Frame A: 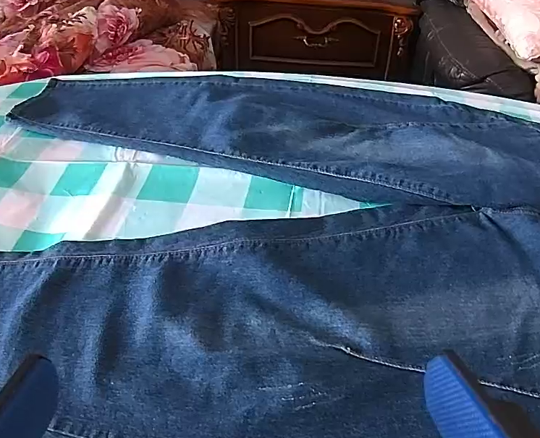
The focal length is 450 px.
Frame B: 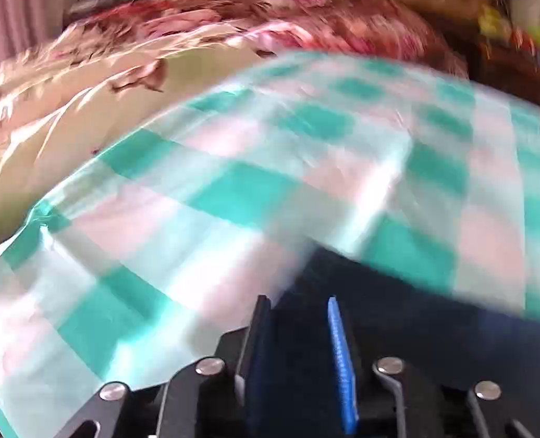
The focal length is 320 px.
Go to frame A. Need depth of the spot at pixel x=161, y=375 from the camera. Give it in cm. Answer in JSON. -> {"value_cm": 30.9}
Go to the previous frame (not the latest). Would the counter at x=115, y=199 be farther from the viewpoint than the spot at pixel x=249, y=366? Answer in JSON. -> {"value": true}
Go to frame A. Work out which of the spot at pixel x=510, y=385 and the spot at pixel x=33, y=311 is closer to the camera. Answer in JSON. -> {"value": "spot at pixel x=510, y=385"}
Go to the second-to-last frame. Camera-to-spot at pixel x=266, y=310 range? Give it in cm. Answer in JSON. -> {"value_cm": 35.1}
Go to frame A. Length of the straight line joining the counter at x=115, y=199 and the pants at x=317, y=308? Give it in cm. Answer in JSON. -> {"value_cm": 24.6}
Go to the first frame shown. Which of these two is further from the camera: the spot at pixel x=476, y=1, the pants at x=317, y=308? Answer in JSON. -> {"value": "spot at pixel x=476, y=1"}
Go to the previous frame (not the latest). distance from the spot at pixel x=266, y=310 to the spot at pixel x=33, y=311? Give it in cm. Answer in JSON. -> {"value_cm": 20.2}
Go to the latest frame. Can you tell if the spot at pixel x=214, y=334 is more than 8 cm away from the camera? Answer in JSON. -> {"value": true}
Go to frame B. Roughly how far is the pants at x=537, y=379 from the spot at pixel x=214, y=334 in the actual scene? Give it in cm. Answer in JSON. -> {"value_cm": 16.9}
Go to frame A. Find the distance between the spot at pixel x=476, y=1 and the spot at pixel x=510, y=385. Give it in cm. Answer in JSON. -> {"value_cm": 98.4}
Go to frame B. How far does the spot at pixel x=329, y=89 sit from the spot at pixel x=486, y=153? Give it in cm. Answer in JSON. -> {"value_cm": 18.8}
